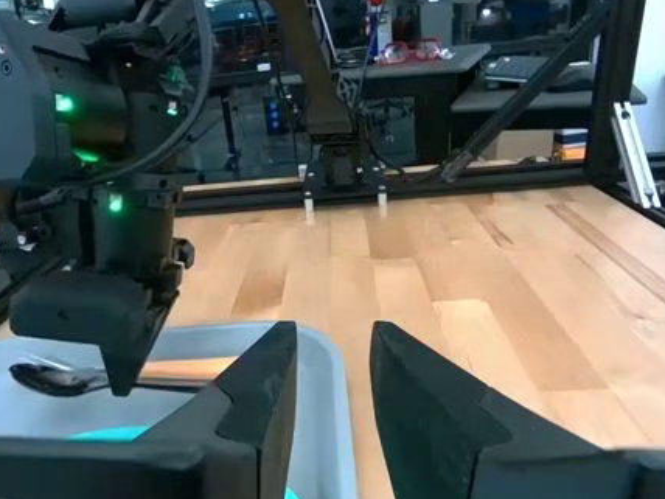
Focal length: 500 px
Depth comparison between the surface at (395,39) and the surface at (89,62): which is farther? surface at (395,39)
how much deeper in the frame is the surface at (185,31) than the surface at (445,406)
Give it in centimeters. 21.4
In three-dimensional space, how far apart are the surface at (445,406) and the surface at (56,174)? Give it in centimeters. 22.9
Which of the surface at (28,90) or the surface at (544,423) is the shorter distance from the camera? surface at (544,423)
what depth is the surface at (56,174) at
Give it in centimeters. 23.3
